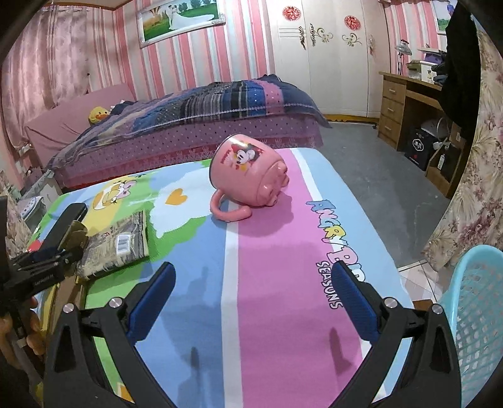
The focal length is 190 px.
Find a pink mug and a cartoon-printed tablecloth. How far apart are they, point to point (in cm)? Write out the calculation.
Pink mug: at (248, 179), depth ≈ 19.9 cm
Cartoon-printed tablecloth: at (283, 267), depth ≈ 16.7 cm
Offset in the image plane ≈ 8.8 cm
Depth offset = 19.9 − 16.7 = 3.2 cm
Total distance = √(offset in the image plane² + depth offset²) = √(8.8² + 3.2²) = 9.4 cm
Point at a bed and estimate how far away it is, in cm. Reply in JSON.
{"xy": [195, 119], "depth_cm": 86.4}
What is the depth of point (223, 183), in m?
0.216
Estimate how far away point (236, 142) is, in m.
0.208
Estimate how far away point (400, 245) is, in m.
0.698
